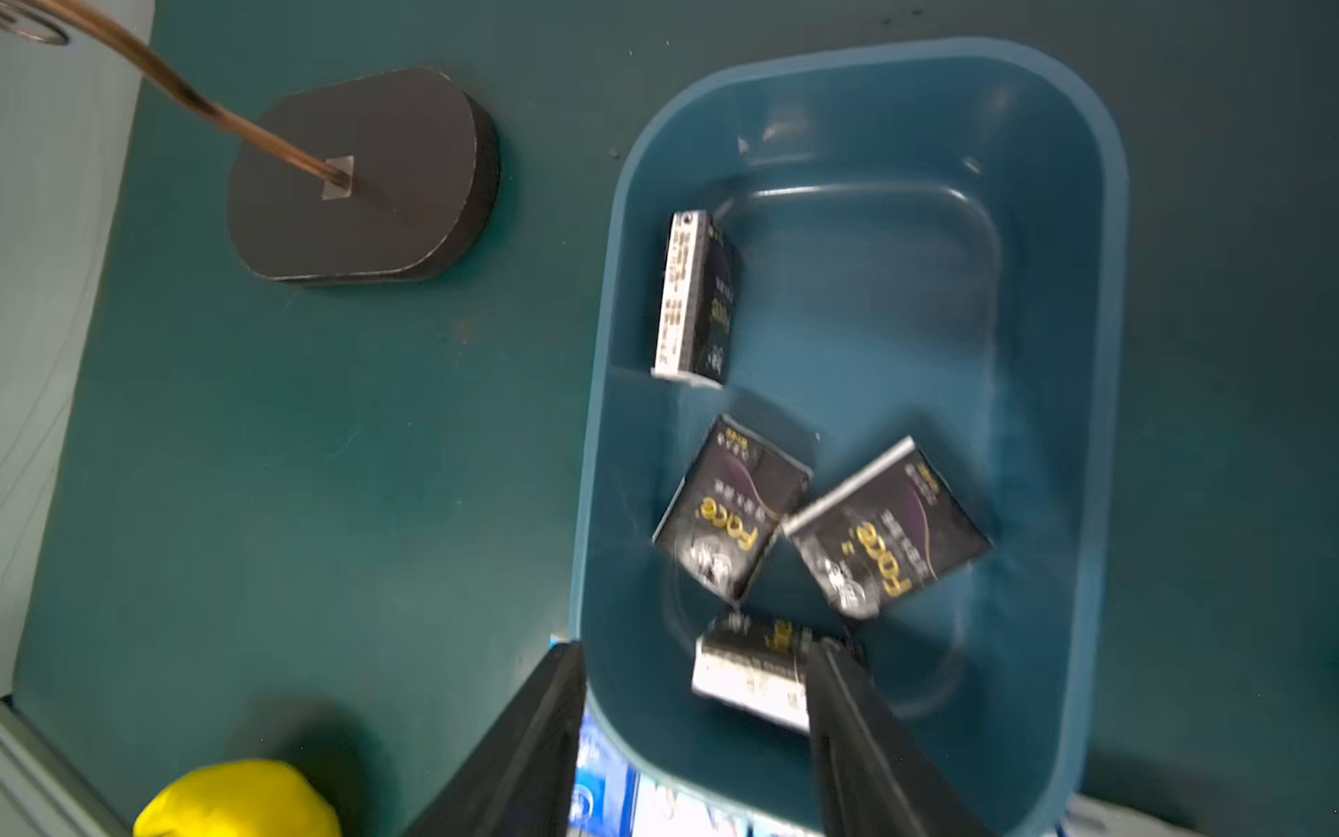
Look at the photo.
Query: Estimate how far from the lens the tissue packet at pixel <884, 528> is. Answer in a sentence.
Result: Seen from the camera, the tissue packet at pixel <884, 528> lies at a depth of 184 mm.
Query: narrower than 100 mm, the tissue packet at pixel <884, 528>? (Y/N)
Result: Y
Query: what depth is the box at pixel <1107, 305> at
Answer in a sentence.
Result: In this image, the depth of the box at pixel <1107, 305> is roughly 136 mm.
